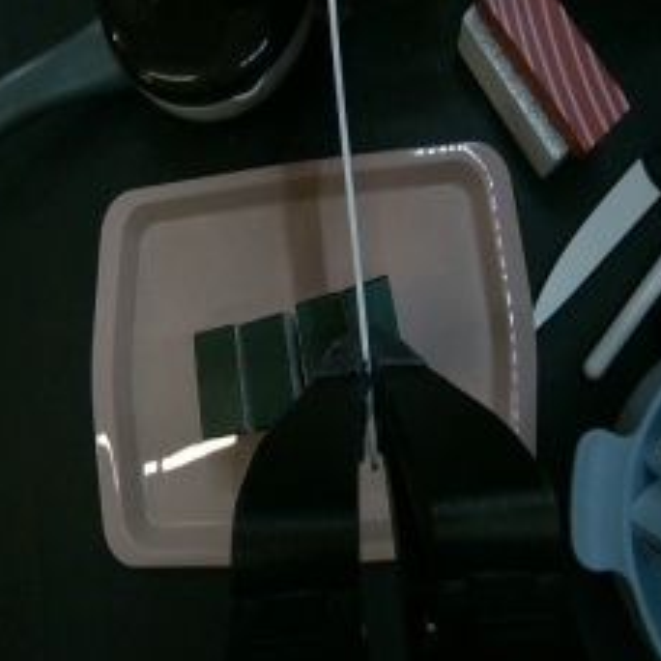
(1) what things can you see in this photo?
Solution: there's a pinkish tray with dark green blocks on it, a dark round pot or pan with a handle, a red striped block with a pale side, a white-bladed knife, a light-coloured stick or handle, part of a blue container, and a thin white stick by the black gripper.
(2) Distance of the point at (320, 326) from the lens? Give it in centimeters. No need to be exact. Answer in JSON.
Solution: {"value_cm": 19}
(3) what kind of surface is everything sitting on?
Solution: a dark, nearly black surface
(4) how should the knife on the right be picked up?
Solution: grip it by the handle rather than the blade, and keep the edge pointed away from anyone nearby.
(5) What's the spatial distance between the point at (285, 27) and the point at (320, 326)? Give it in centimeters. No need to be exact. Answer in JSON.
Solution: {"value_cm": 12}
